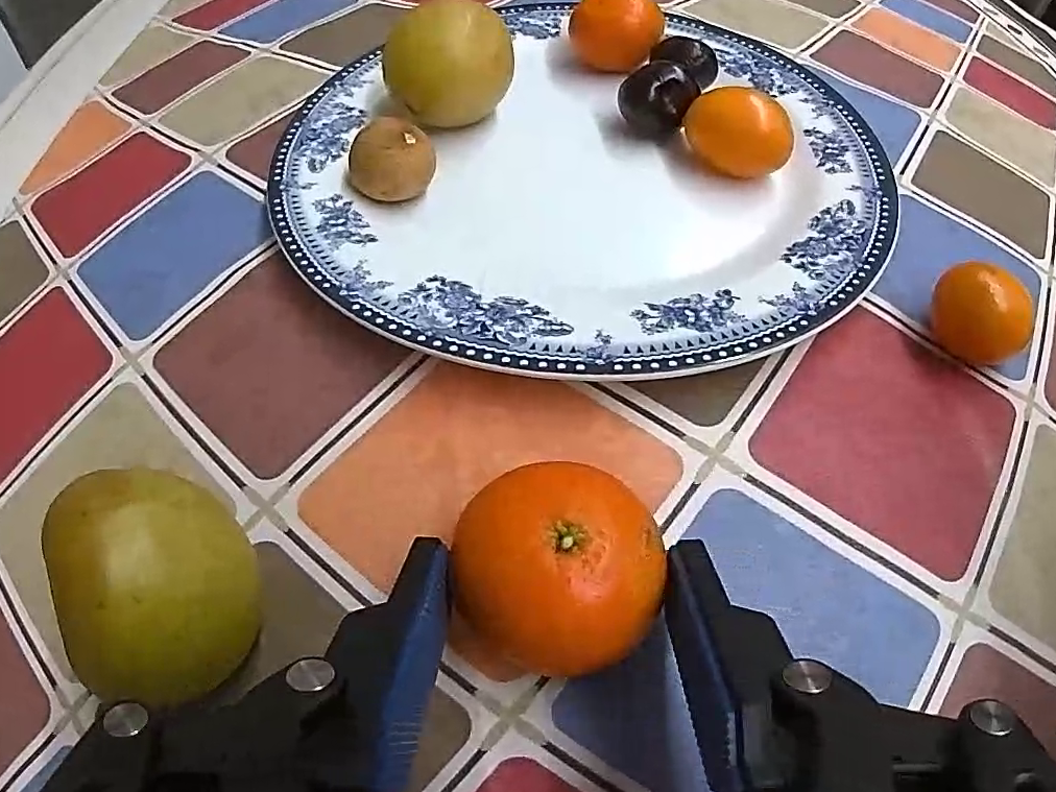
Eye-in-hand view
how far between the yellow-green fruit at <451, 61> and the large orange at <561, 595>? 17.3 centimeters.
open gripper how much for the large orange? 3.7 centimeters.
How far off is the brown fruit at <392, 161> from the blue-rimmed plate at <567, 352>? 8.8 centimeters.
